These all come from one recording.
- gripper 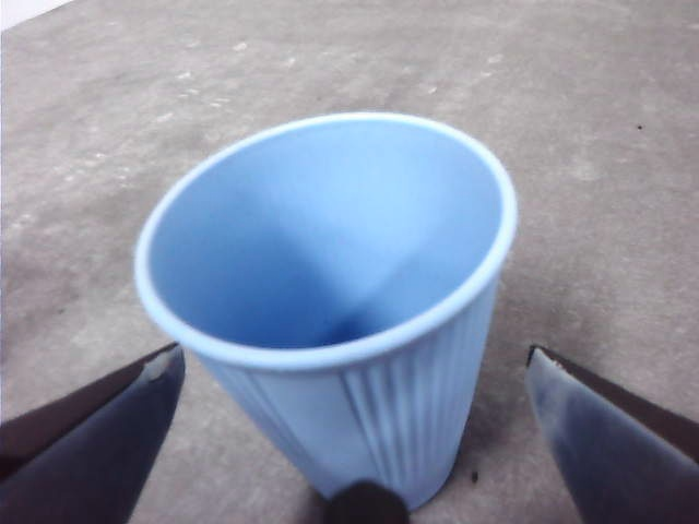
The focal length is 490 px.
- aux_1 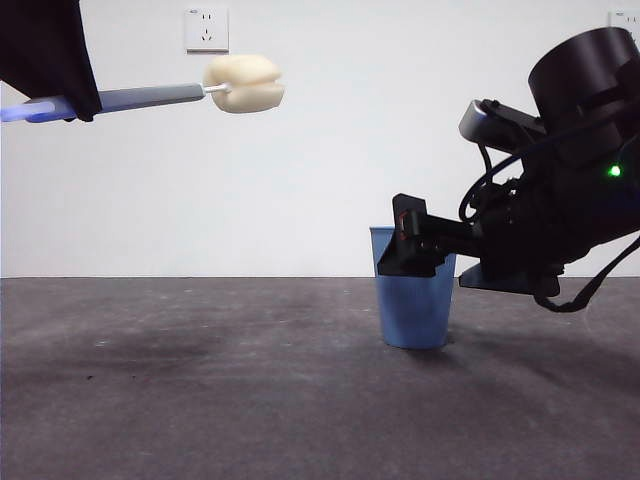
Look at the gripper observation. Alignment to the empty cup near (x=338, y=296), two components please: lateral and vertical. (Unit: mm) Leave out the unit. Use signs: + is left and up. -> [+7, +1]
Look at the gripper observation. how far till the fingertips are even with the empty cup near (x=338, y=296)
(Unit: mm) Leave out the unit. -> 36
